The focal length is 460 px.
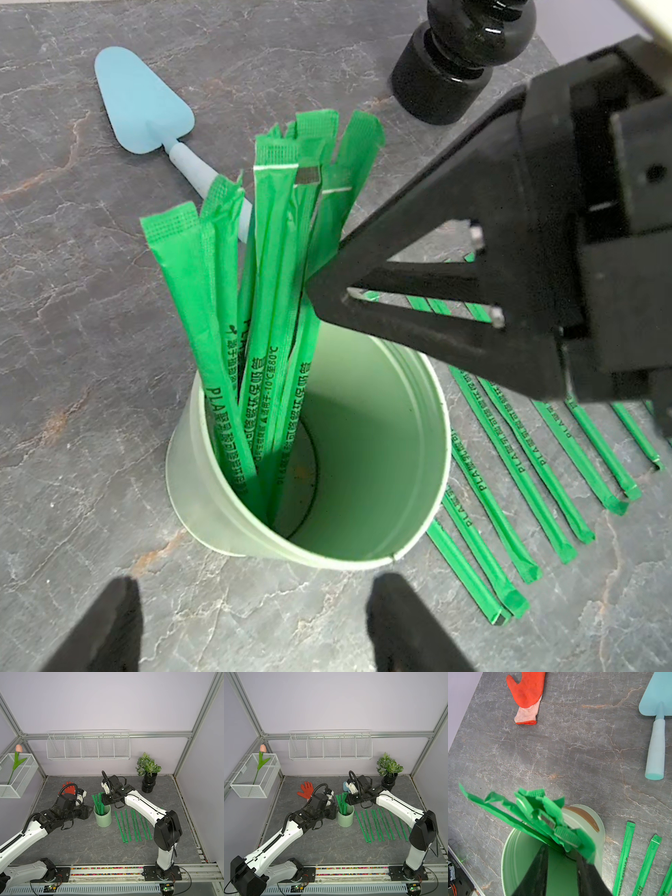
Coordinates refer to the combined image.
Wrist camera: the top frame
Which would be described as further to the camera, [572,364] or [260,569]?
[260,569]

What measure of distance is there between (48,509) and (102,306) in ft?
0.435

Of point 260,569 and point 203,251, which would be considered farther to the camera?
point 260,569

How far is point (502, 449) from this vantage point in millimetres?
404

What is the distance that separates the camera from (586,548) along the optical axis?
0.404 metres

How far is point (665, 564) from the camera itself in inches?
16.92

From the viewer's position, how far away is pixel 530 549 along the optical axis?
38.2cm

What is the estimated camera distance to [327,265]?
5.65 inches

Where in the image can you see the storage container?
(373, 434)

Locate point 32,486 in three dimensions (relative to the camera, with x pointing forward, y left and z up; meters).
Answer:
(0.252, 0.186, -0.087)

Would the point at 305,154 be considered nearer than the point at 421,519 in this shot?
Yes

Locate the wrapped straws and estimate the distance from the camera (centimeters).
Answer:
(261, 278), 15.1 centimeters

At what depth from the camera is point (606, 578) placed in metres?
0.402

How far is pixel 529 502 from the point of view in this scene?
397 mm

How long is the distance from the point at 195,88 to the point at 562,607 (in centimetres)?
50.2

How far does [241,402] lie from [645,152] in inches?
5.49

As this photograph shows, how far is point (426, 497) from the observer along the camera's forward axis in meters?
0.193

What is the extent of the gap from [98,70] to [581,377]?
423 millimetres

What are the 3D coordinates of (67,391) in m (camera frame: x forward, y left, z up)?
(0.279, 0.180, -0.035)
